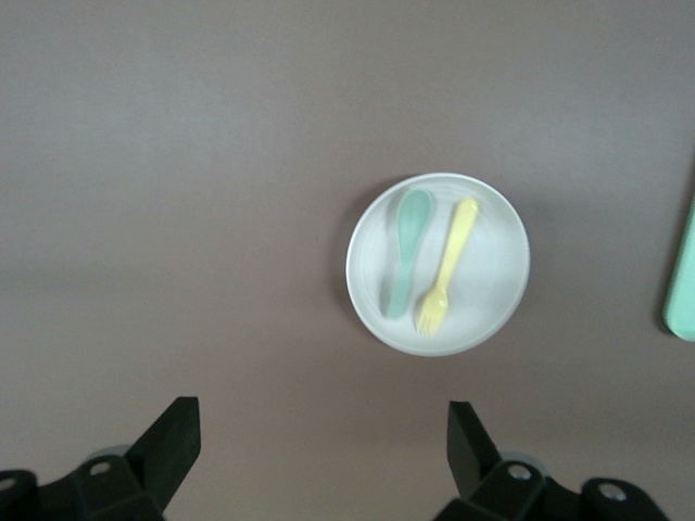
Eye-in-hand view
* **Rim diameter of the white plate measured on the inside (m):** 0.20
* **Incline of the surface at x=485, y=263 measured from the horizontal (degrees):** 4
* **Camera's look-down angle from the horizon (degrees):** 76
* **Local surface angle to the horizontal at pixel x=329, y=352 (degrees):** 0
